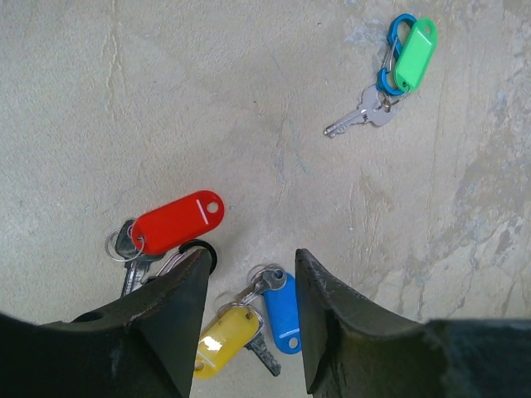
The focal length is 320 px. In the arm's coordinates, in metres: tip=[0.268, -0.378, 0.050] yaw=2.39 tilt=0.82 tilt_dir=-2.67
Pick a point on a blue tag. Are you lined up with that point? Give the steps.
Blue tag: pixel (280, 302)
Where the gripper would land, going straight down: (232, 242)
Offset right in the image ≈ 0.028 m
Offset up in the image ≈ -0.036 m
Image right, in the arm's axes = (cos(yaw), sin(yaw)) = (cos(2.39), sin(2.39)) = (-0.731, 0.683)
Image up, in the arm's axes = (-sin(yaw), cos(yaw)) = (-0.683, -0.731)
Move = offset right × image right + offset up × image up = 0.028 × (-0.731, 0.683) + (-0.036) × (-0.683, -0.731) = (0.004, 0.045) m
Goal = tip + move = (0.268, -0.378) + (0.004, 0.045) = (0.272, -0.333) m
Length of the move = √(0.004² + 0.045²) = 0.045 m
Lined up (within 0.02 m)? 0.045 ≥ 0.02, so no
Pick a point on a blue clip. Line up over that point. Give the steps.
Blue clip: pixel (382, 86)
Where the gripper would land, going straight down: (232, 242)
Offset right in the image ≈ 0.095 m
Offset up in the image ≈ 0.094 m
Image right, in the arm's axes = (cos(yaw), sin(yaw)) = (cos(2.39), sin(2.39)) = (-0.731, 0.683)
Image up, in the arm's axes = (-sin(yaw), cos(yaw)) = (-0.683, -0.731)
Move = offset right × image right + offset up × image up = 0.095 × (-0.731, 0.683) + 0.094 × (-0.683, -0.731) = (-0.134, -0.004) m
Goal = tip + move = (0.268, -0.378) + (-0.134, -0.004) = (0.134, -0.382) m
Length of the move = √((-0.134)² + (-0.004)²) = 0.134 m
Lined up to begin with (within 0.02 m)? 0.134 ≥ 0.02, so no
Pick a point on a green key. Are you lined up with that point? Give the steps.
Green key: pixel (411, 64)
Where the gripper would land, going straight down: (232, 242)
Offset right in the image ≈ 0.112 m
Offset up in the image ≈ 0.107 m
Image right, in the arm's axes = (cos(yaw), sin(yaw)) = (cos(2.39), sin(2.39)) = (-0.731, 0.683)
Image up, in the arm's axes = (-sin(yaw), cos(yaw)) = (-0.683, -0.731)
Move = offset right × image right + offset up × image up = 0.112 × (-0.731, 0.683) + 0.107 × (-0.683, -0.731) = (-0.155, -0.002) m
Goal = tip + move = (0.268, -0.378) + (-0.155, -0.002) = (0.113, -0.380) m
Length of the move = √((-0.155)² + (-0.002)²) = 0.155 m
Lined up (within 0.02 m)? 0.155 ≥ 0.02, so no
